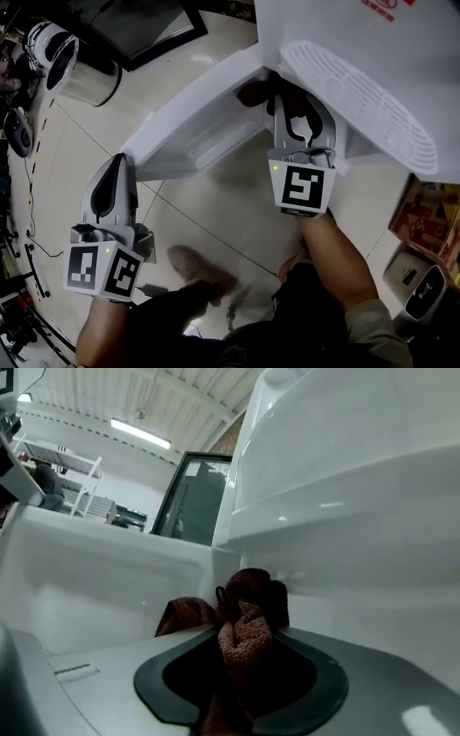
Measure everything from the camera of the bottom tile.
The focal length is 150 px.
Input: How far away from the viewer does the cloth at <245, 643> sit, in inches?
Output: 3.2
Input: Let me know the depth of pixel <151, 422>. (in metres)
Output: 2.223
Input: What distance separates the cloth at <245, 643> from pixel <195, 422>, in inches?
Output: 129.5
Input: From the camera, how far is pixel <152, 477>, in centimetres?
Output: 335.2
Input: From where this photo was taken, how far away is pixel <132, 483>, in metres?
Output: 3.170
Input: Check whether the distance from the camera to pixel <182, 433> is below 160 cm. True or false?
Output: false
